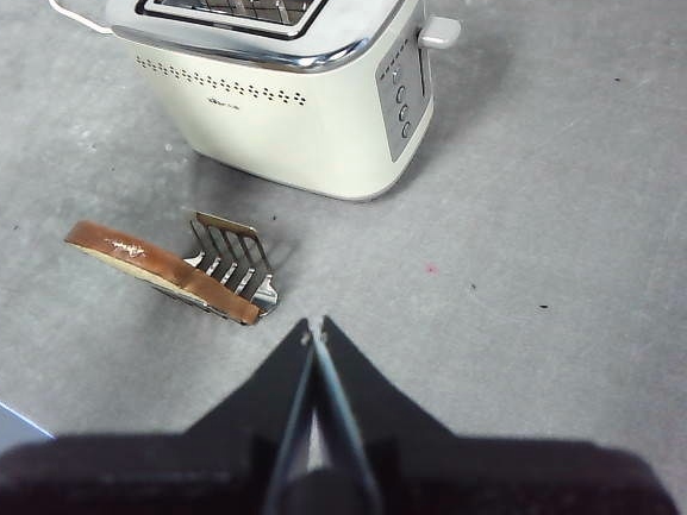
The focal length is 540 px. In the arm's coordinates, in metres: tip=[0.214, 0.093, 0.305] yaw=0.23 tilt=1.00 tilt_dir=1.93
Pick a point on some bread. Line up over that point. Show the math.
Bread: at (157, 261)
Going straight down, the gripper lands: below the picture
Error right in the picture ≈ -0.135 m
Error up in the picture ≈ 0.136 m
Picture right, in the arm's axes = (cos(yaw), sin(yaw)) = (cos(0.23), sin(0.23)) = (0.974, 0.228)
Picture up, in the arm's axes = (-sin(yaw), cos(yaw)) = (-0.228, 0.974)
Move = error right × picture right + error up × picture up = -0.135 × (0.974, 0.228) + 0.136 × (-0.228, 0.974) = (-0.162, 0.102) m
Goal = tip + move = (0.214, 0.093) + (-0.162, 0.102) = (0.052, 0.195) m
Length of the move = √((-0.162)² + 0.102²) = 0.191 m
Lined up to begin with (within 0.02 m)? 0.191 ≥ 0.02, so no
